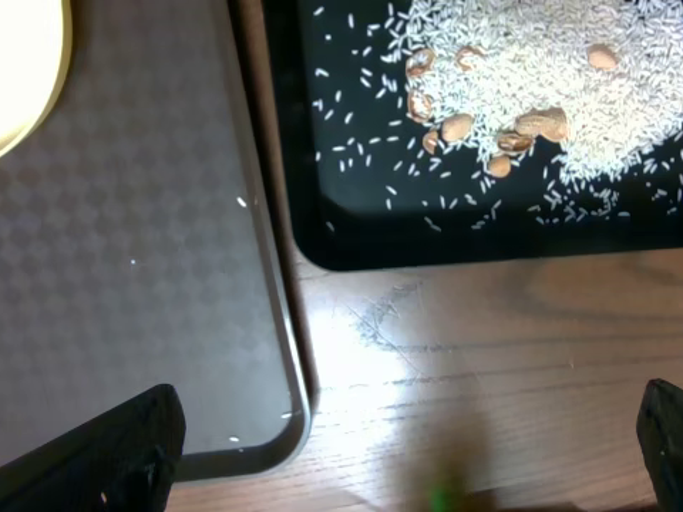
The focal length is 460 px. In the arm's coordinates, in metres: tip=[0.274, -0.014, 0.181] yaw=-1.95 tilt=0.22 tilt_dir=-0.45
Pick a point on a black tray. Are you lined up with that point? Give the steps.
Black tray: pixel (353, 235)
Going straight down, the gripper lands at: (397, 252)
Offset right in the image ≈ -0.027 m
Offset up in the image ≈ 0.006 m
Image right, in the arm's axes = (cos(yaw), sin(yaw)) = (cos(-1.95), sin(-1.95)) = (-0.370, -0.929)
Image up, in the arm's axes = (-sin(yaw), cos(yaw)) = (0.929, -0.370)
Move = offset right · image right + offset up · image up = -0.027 · (-0.370, -0.929) + 0.006 · (0.929, -0.370) = (0.016, 0.023) m
Goal = tip + move = (0.274, -0.014) + (0.016, 0.023) = (0.290, 0.009) m
Length of the move = √(0.016² + 0.023²) = 0.028 m
Lined up (within 0.02 m)? 0.028 ≥ 0.02, so no
